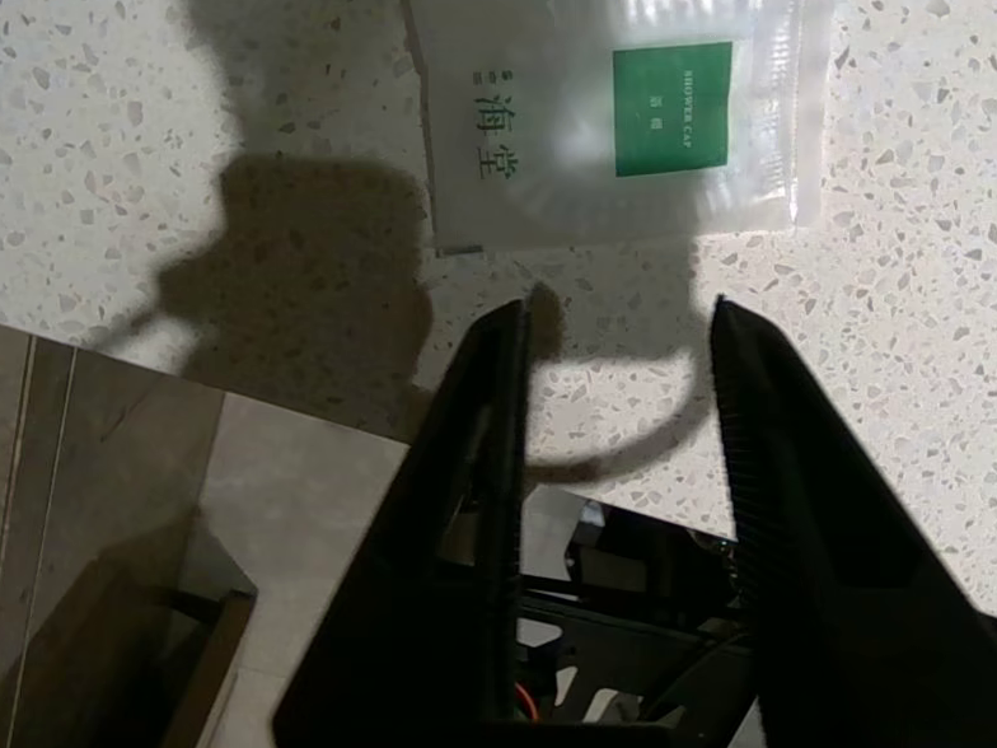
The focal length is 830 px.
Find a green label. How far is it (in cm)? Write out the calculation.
Pixel: (670, 80)
Edge pixels: (671, 48), (676, 171)
Size in pixels = √((676 − 671)² + (171 − 48)²) = 123 px
Actual size ≈ 2.8 cm
Depth = focal length × actual size / size in pixels = 830 × 2.8 / 123 = 18.9 cm
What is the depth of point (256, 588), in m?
1.272
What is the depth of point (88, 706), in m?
0.913
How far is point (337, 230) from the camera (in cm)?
21.3
